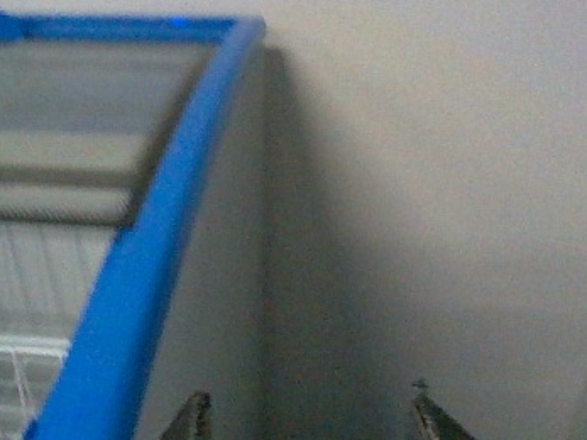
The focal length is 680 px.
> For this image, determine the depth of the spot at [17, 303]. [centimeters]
74.6 cm.
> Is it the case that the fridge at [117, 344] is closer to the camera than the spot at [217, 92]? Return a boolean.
True
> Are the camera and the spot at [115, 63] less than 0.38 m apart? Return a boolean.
False
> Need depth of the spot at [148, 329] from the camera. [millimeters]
297 mm.
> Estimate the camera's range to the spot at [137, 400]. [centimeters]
27.2 cm.
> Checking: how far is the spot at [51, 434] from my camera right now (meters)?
0.249 m.
